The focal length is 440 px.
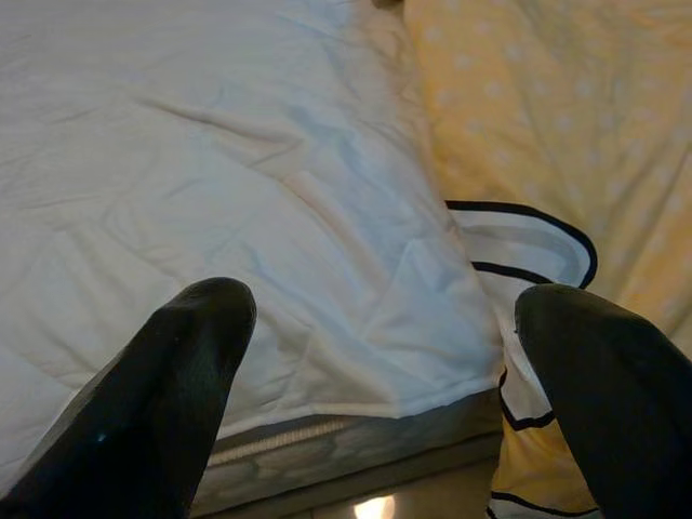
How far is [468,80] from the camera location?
0.294 metres

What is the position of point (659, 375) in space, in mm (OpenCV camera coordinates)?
(44, 16, 63)

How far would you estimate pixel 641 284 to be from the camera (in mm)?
266

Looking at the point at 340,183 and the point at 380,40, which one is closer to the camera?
the point at 340,183

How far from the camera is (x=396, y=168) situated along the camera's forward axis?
32.0 centimetres

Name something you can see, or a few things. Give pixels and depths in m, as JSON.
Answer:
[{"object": "bare white sheet", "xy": [216, 163], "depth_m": 0.350}]

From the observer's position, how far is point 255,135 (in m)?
0.358

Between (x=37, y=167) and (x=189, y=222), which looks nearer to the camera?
(x=189, y=222)

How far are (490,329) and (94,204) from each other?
0.318 metres

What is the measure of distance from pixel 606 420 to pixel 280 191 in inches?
11.09

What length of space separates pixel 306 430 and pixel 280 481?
0.406 ft

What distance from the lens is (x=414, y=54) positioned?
30.6 cm

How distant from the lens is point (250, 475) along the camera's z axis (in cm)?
36.3

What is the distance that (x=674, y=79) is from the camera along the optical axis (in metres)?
0.294

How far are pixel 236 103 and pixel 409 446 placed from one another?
345 mm

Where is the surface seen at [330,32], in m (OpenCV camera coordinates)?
(-0.019, -0.215, 0.412)

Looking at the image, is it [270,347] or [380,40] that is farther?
[380,40]

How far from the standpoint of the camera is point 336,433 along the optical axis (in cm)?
32.8
